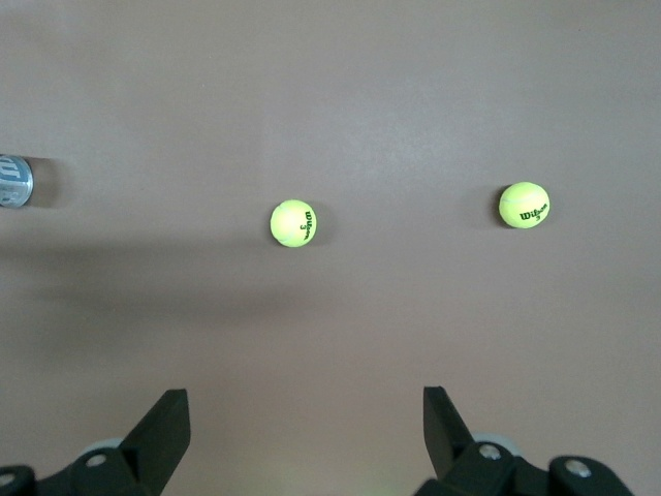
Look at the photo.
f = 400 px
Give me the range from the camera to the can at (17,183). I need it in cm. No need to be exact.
56
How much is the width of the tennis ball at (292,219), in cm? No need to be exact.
6
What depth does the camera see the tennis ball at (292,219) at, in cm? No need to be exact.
56
